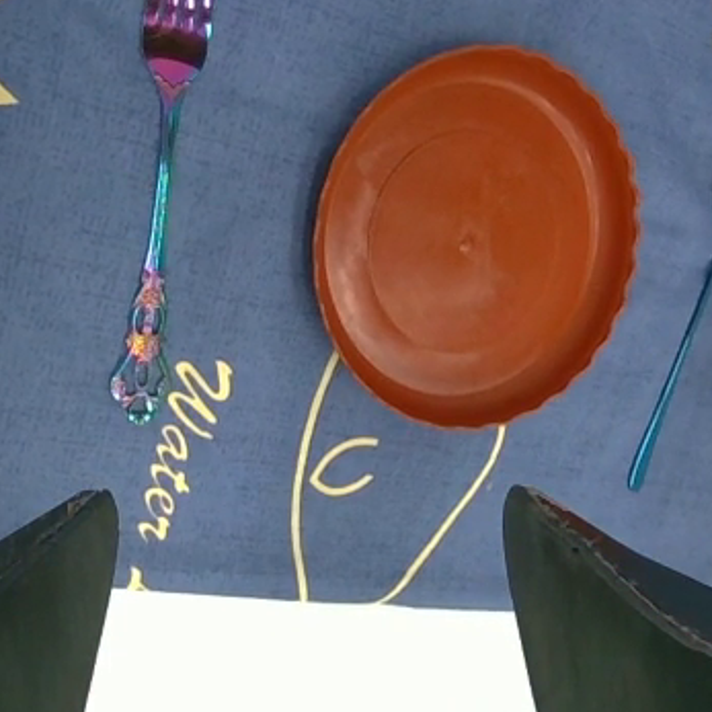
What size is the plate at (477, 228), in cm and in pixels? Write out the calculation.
Physical span ~ 17.4 cm
Edge pixels: (476, 48), (476, 427)
Span in pixels = 427 - 48 = 379 px
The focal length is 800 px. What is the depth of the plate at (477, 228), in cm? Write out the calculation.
Distance = focal length * physical span / span in pixels = 800 * 17.4 / 379 = 36.7 cm
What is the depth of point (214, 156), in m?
0.327
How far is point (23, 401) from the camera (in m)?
0.323
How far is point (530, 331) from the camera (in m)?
0.407
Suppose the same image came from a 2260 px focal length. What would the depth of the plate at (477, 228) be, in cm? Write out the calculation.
Distance = focal length * physical span / span in pixels = 2260 * 17.4 / 379 = 103.8 cm
